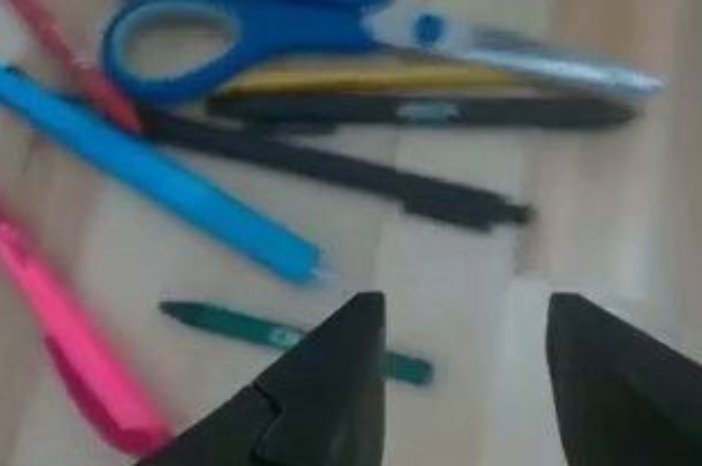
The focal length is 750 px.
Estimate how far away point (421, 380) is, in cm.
23.1
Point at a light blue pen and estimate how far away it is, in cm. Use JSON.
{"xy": [88, 135], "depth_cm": 23.4}
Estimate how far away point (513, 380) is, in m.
0.235
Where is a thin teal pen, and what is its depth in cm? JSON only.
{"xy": [225, 323], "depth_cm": 23.4}
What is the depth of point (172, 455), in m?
0.061
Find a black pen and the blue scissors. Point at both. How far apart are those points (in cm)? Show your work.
Black pen: at (300, 110), depth: about 24.6 cm
Blue scissors: at (296, 7), depth: about 25.0 cm
Gap in the image plane: about 3.5 cm
Depth gap = 25.0 - 24.6 = 0.4 cm
Straight-line distance = sqrt(gap in the image plane^2 + depth gap^2) = sqrt(3.5^2 + 0.4^2) = 3.5 cm
